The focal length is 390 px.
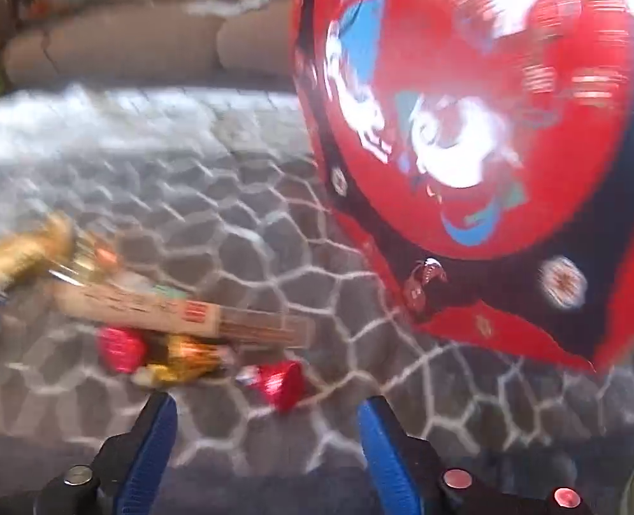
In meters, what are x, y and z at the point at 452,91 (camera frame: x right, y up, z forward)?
(0.051, 0.061, 0.129)

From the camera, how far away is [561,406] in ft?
0.554

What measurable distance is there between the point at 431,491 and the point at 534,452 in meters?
0.118

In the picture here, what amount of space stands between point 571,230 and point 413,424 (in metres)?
0.104

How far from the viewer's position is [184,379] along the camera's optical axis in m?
0.156

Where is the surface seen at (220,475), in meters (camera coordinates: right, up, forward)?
(-0.036, -0.083, 0.130)

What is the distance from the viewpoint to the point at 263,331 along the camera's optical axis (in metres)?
0.175

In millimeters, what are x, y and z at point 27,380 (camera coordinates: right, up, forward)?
(-135, -56, 141)

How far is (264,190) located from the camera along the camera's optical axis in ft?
0.865

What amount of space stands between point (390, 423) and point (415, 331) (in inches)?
3.75

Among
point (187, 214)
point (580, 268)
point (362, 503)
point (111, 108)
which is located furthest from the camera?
point (111, 108)

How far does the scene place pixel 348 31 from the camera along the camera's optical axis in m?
0.174

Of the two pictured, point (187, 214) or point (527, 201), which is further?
point (187, 214)

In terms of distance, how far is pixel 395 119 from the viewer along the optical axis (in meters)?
0.166

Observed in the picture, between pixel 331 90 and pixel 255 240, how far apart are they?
98mm

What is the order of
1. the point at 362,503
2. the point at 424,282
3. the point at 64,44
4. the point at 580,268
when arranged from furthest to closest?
the point at 64,44 → the point at 424,282 → the point at 362,503 → the point at 580,268

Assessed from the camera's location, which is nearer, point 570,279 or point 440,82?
point 570,279

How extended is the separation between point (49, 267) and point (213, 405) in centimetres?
12.9

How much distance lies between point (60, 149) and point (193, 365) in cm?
26.5

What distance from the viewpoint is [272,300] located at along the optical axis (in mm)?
196

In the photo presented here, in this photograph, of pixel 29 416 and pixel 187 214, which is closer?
pixel 29 416

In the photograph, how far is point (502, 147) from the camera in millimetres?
117

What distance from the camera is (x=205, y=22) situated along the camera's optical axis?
2.546 feet
